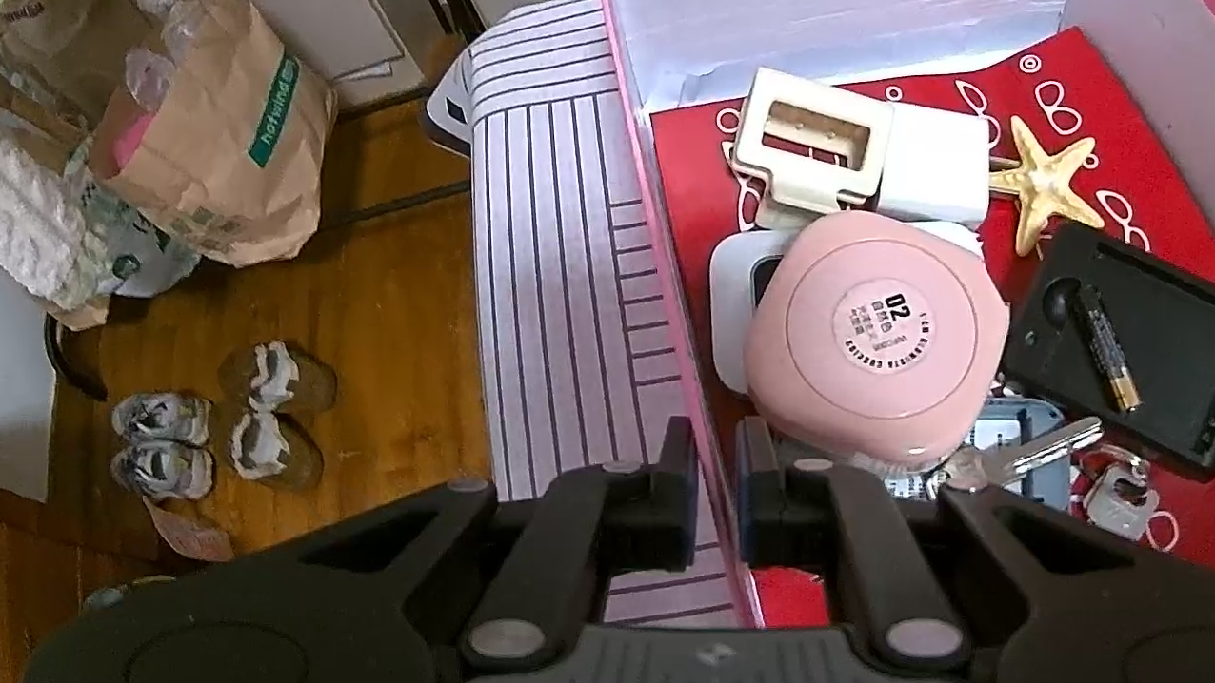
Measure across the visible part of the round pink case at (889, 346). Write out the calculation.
Physical size ≈ 7.1 cm
Edges: (765, 293), (989, 389)
Apparent size = √((989 - 765)² + (389 - 293)²) = 244 px
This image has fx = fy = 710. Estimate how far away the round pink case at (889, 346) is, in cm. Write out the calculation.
Depth = focal length · physical size / apparent size = 710 · 7.1 / 244 = 20.7 cm
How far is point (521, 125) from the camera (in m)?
0.30
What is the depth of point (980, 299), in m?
0.20
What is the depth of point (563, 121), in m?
0.30
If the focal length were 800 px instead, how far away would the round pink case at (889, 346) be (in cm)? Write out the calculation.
Depth = focal length · physical size / apparent size = 800 · 7.1 / 244 = 23.3 cm
